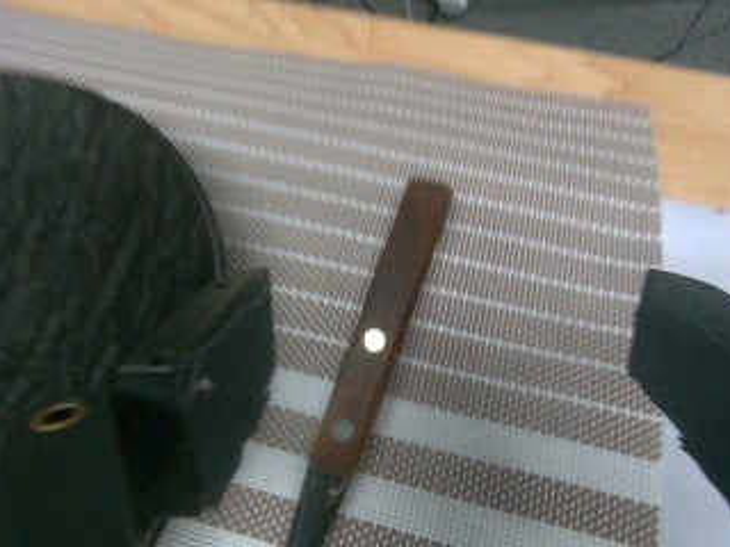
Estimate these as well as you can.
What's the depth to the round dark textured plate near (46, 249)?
Approx. 0.163 metres

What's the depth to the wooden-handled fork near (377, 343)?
Approx. 0.146 metres

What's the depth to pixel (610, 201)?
Approx. 0.174 metres

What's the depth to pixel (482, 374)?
Approx. 0.148 metres

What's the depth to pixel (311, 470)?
Approx. 0.135 metres

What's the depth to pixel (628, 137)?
Approx. 0.193 metres

